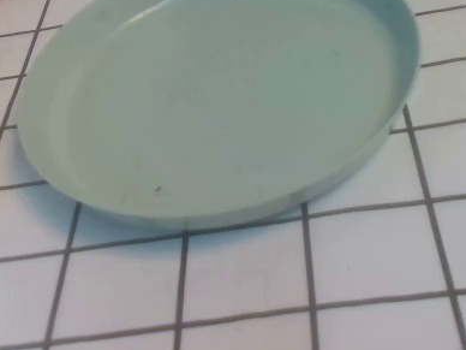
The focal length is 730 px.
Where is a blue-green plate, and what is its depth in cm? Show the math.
Location: (221, 79)
Endpoints: (19, 135), (419, 44)
Apparent size = √((419 - 19)² + (135 - 44)²) = 410 px
Real size ≈ 19.6 cm
Distance = focal length × real size / apparent size = 730 × 19.6 / 410 = 34.9 cm
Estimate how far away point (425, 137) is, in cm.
33.1
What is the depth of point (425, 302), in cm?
26.7
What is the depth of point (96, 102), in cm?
37.8
